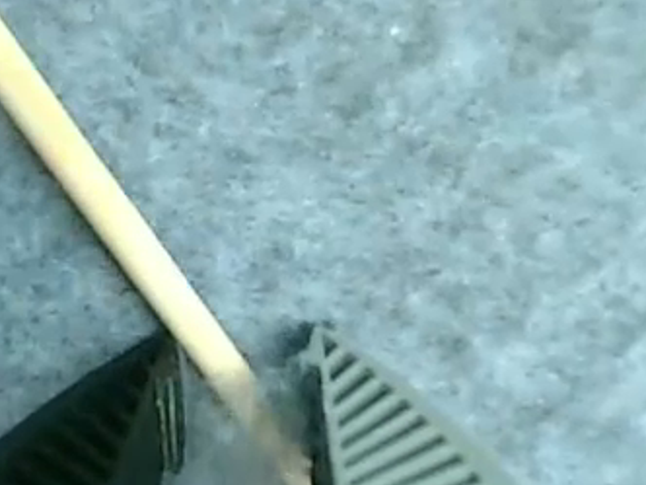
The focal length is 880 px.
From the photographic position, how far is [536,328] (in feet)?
0.376

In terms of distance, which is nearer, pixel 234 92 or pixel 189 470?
pixel 234 92

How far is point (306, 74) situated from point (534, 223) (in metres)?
0.033

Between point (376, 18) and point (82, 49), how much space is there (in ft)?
0.107

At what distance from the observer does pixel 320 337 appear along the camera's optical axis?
0.370 ft

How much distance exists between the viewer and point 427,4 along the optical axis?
9.5 cm

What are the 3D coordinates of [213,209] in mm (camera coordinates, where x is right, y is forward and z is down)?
(-13, 105, -4)

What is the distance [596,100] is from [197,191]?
1.80 inches

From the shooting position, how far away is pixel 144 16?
0.094 m

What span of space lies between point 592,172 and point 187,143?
1.83 inches

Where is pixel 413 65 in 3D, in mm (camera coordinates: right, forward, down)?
(10, 98, -19)

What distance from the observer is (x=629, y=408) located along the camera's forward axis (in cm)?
12.1

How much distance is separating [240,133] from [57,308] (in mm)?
35

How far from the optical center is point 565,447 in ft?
0.405

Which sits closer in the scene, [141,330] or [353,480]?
[353,480]

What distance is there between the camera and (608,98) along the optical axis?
10.0 cm

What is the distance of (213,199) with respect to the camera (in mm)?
105

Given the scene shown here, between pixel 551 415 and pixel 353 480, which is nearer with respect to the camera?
pixel 353 480

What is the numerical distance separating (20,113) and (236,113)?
0.082ft

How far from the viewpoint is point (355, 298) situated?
4.38 inches

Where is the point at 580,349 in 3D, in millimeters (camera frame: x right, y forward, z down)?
(32, 116, 13)
